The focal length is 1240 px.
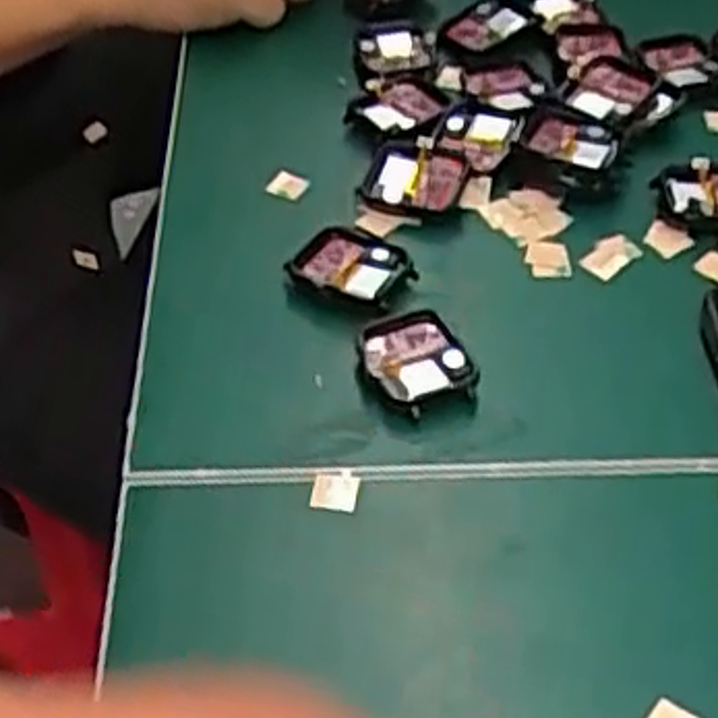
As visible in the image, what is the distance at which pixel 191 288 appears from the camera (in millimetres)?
496

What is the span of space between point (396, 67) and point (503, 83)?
5.4cm

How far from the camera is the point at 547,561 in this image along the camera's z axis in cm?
41.3

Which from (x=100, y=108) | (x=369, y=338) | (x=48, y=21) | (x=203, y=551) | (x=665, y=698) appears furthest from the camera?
(x=100, y=108)

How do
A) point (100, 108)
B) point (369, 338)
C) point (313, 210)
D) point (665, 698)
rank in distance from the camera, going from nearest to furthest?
point (665, 698)
point (369, 338)
point (313, 210)
point (100, 108)

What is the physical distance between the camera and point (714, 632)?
15.32 inches

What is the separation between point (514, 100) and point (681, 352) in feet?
0.572

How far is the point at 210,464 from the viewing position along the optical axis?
0.436 meters

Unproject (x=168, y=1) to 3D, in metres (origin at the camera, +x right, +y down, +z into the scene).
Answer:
(-0.095, -0.178, 0.628)

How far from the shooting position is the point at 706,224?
1.712ft

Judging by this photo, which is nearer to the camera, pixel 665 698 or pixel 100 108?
pixel 665 698

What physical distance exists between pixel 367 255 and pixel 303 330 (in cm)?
4.4

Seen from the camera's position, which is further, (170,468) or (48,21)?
(48,21)

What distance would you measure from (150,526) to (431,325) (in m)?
0.129

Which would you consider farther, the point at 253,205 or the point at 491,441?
the point at 253,205

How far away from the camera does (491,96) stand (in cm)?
59.3

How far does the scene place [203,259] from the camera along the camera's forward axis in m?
0.508

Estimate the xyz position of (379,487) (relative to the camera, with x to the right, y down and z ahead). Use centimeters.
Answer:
(0.7, 4.5, 43.3)

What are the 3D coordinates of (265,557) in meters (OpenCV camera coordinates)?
(-0.032, 0.068, 0.418)

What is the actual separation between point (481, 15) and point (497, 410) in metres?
0.254

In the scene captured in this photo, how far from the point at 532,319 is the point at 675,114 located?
14.8 centimetres

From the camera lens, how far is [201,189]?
55.6 cm

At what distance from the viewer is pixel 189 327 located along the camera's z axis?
47.9cm
